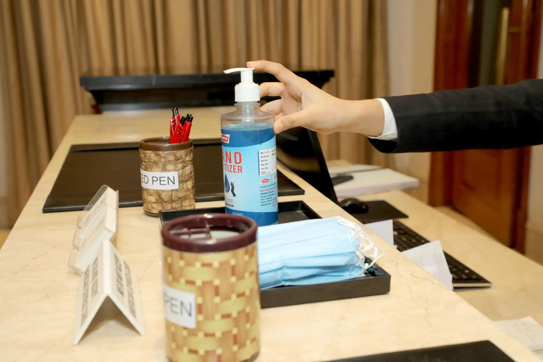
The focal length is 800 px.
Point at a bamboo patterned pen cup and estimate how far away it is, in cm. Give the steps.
Position in the image: (166, 175)
Edges: (163, 137), (169, 209)
Size in the image = √((169 - 163)² + (209 - 137)²) = 72 px
Physical size ≈ 11.1 cm
Distance = focal length · physical size / size in the image = 800 · 11.1 / 72 = 123.3 cm
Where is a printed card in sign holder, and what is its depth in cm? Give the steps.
Position in the image: (106, 286)
Edges: (77, 343), (117, 249)
Size in the image = √((117 - 77)² + (343 - 249)²) = 102 px
Physical size ≈ 11.9 cm
Distance = focal length · physical size / size in the image = 800 · 11.9 / 102 = 93.3 cm
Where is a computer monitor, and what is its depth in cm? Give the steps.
Position in the image: (305, 159)
Edges: (284, 131), (338, 203)
Size in the image = √((338 - 284)² + (203 - 131)²) = 90 px
Physical size ≈ 16.9 cm
Distance = focal length · physical size / size in the image = 800 · 16.9 / 90 = 150.2 cm
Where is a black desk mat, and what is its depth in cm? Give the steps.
Position in the image: (126, 175)
Edges: (57, 177), (298, 186)
Size in the image = √((298 - 57)² + (186 - 177)²) = 241 px
Physical size ≈ 44.3 cm
Distance = focal length · physical size / size in the image = 800 · 44.3 / 241 = 147.1 cm
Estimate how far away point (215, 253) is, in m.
0.83
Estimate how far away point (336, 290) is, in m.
0.97
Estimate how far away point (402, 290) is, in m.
0.99
